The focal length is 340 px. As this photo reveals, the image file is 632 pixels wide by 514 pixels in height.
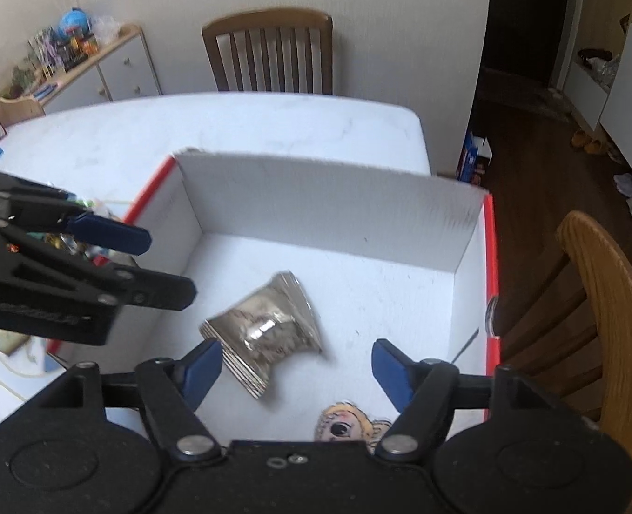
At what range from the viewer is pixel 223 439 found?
0.243m

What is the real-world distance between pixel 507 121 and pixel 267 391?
7.459ft

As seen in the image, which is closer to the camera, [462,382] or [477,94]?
[462,382]

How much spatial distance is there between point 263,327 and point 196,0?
4.195 feet

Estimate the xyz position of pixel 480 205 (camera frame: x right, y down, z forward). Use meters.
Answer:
(0.131, -0.042, 0.252)

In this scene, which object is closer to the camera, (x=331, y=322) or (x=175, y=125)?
(x=331, y=322)

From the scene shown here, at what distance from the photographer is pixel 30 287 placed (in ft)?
0.285

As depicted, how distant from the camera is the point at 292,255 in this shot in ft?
1.148

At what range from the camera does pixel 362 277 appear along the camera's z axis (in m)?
0.330

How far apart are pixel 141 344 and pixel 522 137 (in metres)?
2.224

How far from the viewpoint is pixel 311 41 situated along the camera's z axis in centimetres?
102.3

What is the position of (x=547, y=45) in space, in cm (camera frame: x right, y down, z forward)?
(187.1, -169.0, 191.5)

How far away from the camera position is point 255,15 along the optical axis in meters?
0.942

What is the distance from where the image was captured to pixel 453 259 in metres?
0.311

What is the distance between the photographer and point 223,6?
98.0cm

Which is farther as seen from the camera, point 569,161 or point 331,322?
point 569,161

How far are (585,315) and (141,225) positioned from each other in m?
1.422

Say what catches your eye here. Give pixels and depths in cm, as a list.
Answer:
- box (330,207): 30.4 cm
- bunny sticker (348,426): 21.8 cm
- foil packet (267,330): 25.2 cm
